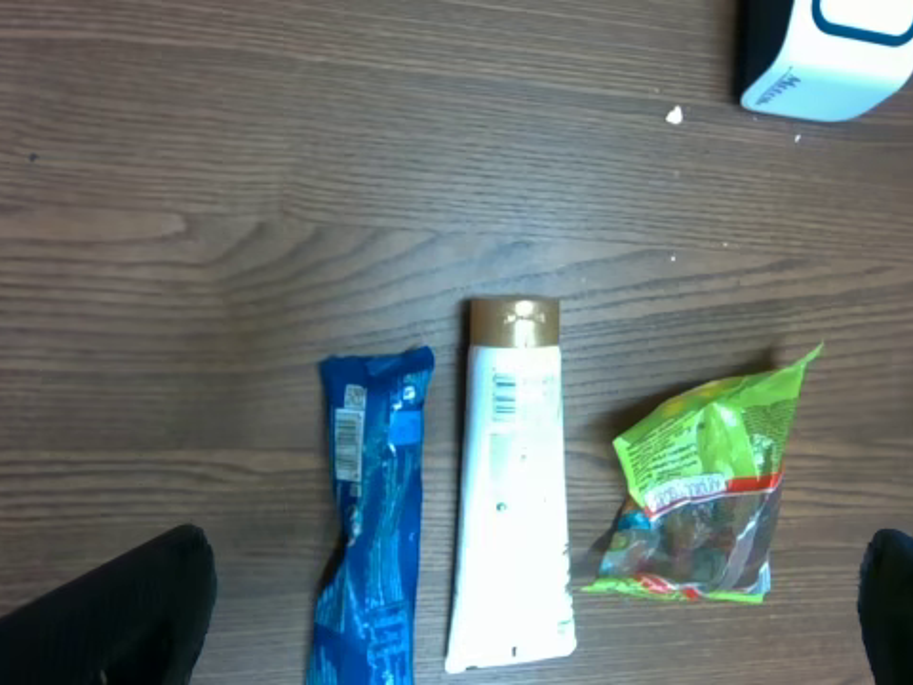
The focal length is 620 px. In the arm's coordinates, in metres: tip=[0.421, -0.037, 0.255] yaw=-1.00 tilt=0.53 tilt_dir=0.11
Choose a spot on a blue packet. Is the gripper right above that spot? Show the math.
Blue packet: pixel (371, 383)
Going straight down, the gripper lands at: (415, 414)
Gap right in the picture ~ -0.022 m
Gap up in the picture ~ 0.015 m
Picture right, in the arm's axes = (cos(yaw), sin(yaw)) = (cos(-1.00), sin(-1.00)) = (0.540, -0.841)
Picture up, in the arm's axes = (-sin(yaw), cos(yaw)) = (0.841, 0.540)
Move = gap right * picture right + gap up * picture up = -0.022 * (0.540, -0.841) + 0.015 * (0.841, 0.540) = (0.001, 0.027) m
Goal = tip + move = (0.421, -0.037) + (0.001, 0.027) = (0.422, -0.010) m
Distance to move = sqrt(0.001**2 + 0.027**2) = 0.027 m
Lined up (within 0.02 m)? 0.027 >= 0.02, so no
